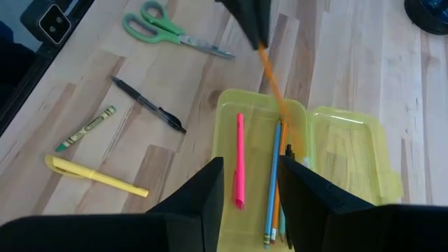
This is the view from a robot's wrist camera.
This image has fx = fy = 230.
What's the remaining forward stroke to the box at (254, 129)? Looks like 232mm.
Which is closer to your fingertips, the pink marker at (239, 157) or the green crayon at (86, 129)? The pink marker is the nearer one.
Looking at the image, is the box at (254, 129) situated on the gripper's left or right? I'm going with right.
